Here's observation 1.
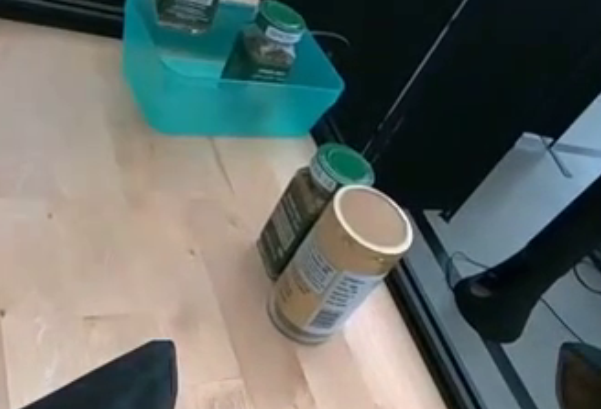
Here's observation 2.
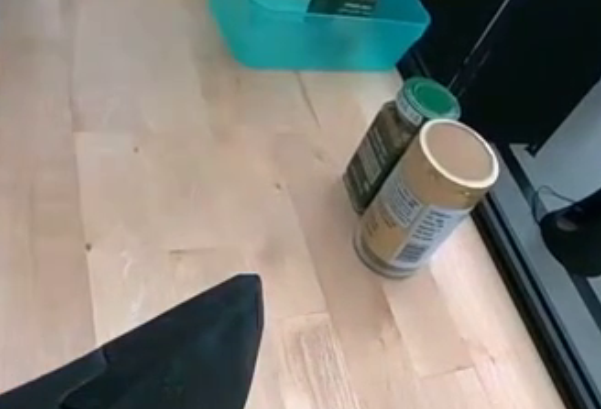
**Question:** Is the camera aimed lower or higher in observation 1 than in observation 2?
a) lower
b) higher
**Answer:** b) higher

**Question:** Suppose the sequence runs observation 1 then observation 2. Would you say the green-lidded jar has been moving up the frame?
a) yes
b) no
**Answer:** a) yes

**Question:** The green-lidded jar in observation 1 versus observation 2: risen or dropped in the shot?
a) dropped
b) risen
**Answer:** a) dropped

